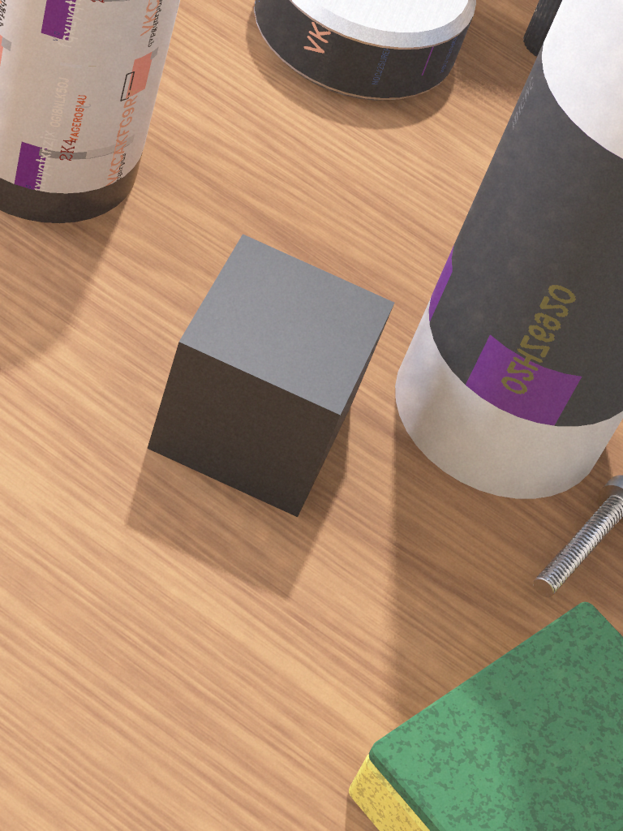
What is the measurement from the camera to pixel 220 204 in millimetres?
678

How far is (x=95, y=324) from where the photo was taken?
2.055ft

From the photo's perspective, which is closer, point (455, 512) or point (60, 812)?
point (60, 812)

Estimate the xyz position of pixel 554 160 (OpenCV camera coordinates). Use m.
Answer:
(0.069, -0.072, 0.527)

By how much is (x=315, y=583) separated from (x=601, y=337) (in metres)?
0.117

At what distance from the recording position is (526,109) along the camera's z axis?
537 millimetres

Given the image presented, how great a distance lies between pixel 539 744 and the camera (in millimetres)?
531

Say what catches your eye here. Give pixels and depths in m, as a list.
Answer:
- cube (268, 374): 0.560 m

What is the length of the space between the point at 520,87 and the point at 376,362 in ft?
0.579

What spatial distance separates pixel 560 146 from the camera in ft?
1.715

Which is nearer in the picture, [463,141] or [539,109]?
[539,109]

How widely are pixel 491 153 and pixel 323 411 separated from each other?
0.701 feet

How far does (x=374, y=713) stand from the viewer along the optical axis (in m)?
0.558

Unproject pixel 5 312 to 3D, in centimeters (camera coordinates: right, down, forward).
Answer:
(-10.2, -3.5, 62.0)

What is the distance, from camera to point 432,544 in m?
0.603

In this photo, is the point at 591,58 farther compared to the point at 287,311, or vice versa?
the point at 287,311

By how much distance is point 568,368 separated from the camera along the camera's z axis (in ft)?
1.878

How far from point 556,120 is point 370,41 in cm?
20.1
